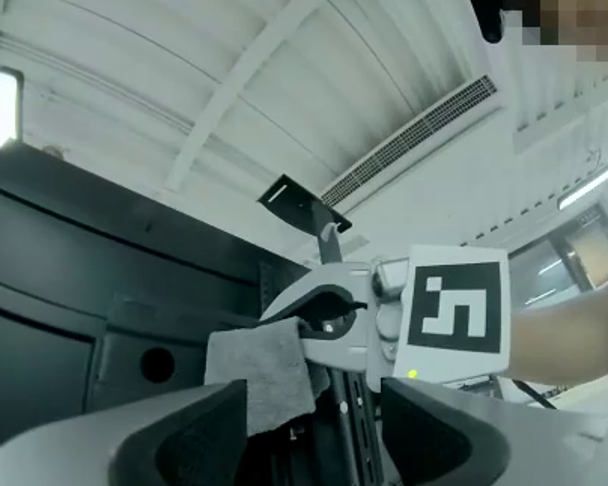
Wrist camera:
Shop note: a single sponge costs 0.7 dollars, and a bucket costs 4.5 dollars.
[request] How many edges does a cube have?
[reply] A cube has 12 edges.
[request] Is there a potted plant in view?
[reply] No, there is no potted plant in view.
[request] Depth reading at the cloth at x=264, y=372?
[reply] It's roughly 0.171 m from the lens.
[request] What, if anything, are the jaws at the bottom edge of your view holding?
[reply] The jaws at the bottom edge look open and don't clearly hold anything.
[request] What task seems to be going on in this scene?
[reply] Handling a grey cloth.
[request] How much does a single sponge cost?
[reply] A single sponge costs 0.7 dollars.
